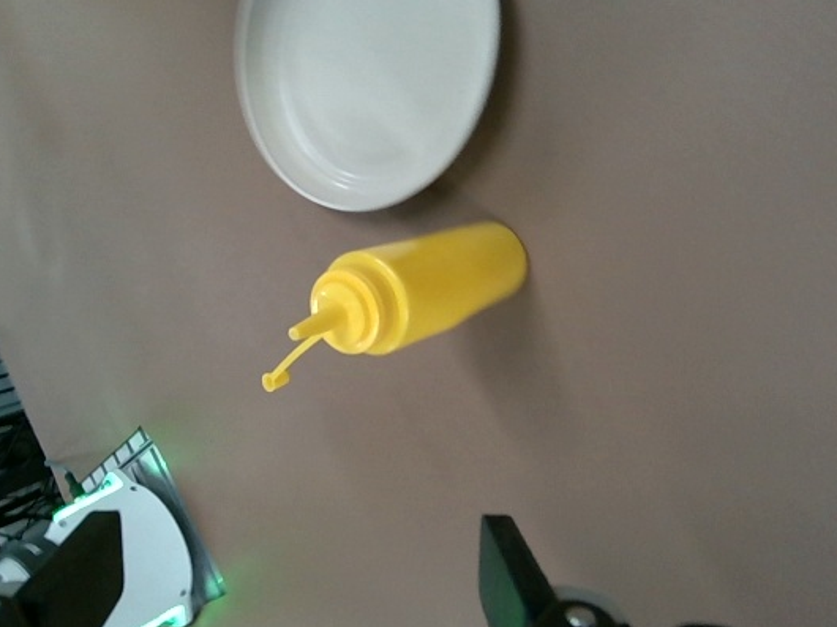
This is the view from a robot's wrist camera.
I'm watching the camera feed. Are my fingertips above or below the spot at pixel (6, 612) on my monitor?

Above

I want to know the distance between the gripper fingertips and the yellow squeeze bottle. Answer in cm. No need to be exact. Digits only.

11

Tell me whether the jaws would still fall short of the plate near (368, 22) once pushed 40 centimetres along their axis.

No

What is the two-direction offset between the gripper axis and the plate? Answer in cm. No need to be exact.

right by 3 / up by 21

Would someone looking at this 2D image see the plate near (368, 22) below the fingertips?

No

